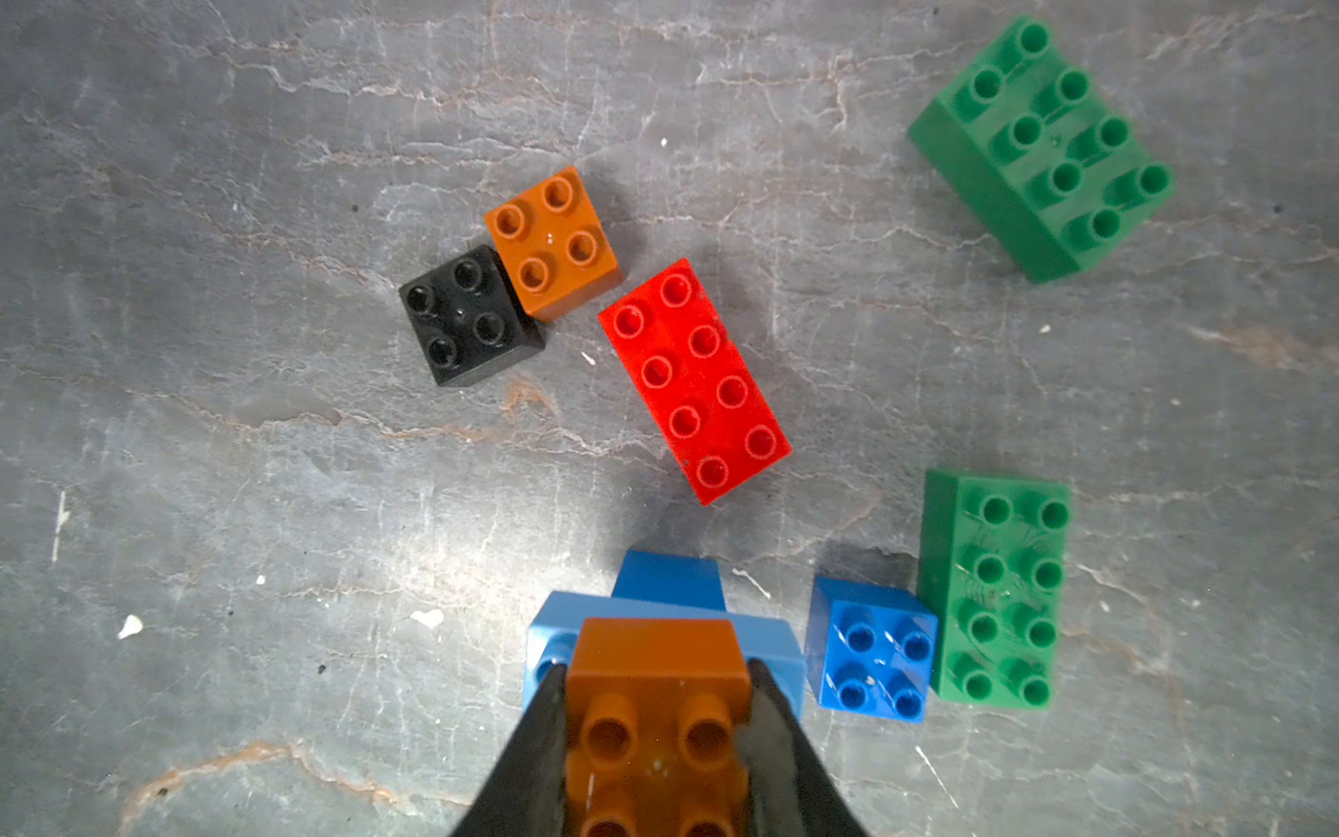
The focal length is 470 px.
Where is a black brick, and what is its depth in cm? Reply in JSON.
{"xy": [463, 318], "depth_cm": 14.3}
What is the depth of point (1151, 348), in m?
0.151
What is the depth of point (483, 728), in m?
0.170
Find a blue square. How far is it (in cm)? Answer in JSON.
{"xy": [873, 649], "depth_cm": 13.7}
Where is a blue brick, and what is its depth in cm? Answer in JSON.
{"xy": [665, 575], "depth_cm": 14.6}
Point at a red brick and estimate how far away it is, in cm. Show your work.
Position in the image: (692, 380)
Edge pixels: (640, 286), (748, 478)
Size in pixels = √((748 - 640)² + (478 - 286)²) = 220 px
Actual size ≈ 6.3 cm
Depth = focal length · actual size / size in pixels = 470 · 6.3 / 220 = 13.5 cm
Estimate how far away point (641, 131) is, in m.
0.157
